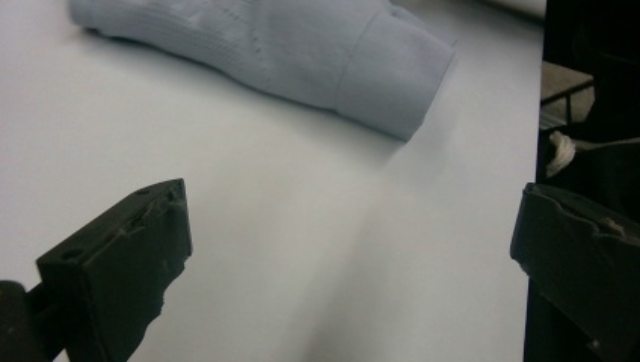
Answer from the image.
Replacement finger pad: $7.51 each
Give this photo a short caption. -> Grey-blue fabric between open gripper jaws
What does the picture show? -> A greyish-blue piece of textured fabric lies on a white surface, with two dark gripper jaws at the left and right edges.
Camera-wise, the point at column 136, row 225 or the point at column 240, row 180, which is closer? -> the point at column 136, row 225
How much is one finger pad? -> $7.51
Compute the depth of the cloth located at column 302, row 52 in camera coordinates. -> 21.7 centimetres
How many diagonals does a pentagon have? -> A pentagon has five diagonals.
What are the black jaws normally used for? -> Gripping and holding objects
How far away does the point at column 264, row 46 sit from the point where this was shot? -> 22.1 centimetres
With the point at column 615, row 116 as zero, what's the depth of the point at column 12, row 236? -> -14.0 centimetres
